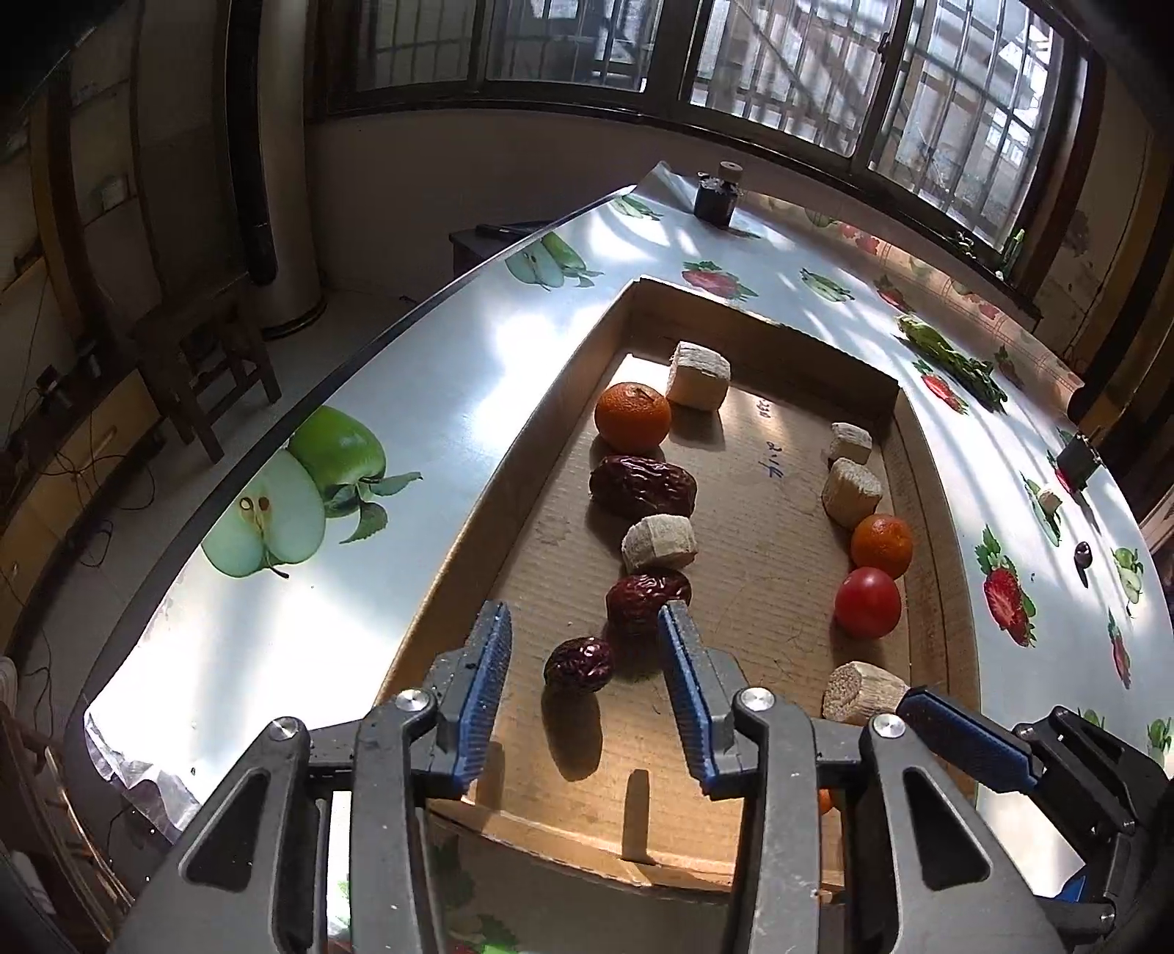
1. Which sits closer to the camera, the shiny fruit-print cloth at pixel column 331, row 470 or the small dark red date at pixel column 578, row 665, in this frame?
the small dark red date
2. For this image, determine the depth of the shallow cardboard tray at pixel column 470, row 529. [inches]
5.5 in
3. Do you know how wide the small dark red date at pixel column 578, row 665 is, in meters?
0.020 m
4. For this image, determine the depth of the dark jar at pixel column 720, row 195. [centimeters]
50.5 cm
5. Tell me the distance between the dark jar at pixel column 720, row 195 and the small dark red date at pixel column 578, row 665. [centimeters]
62.8 cm
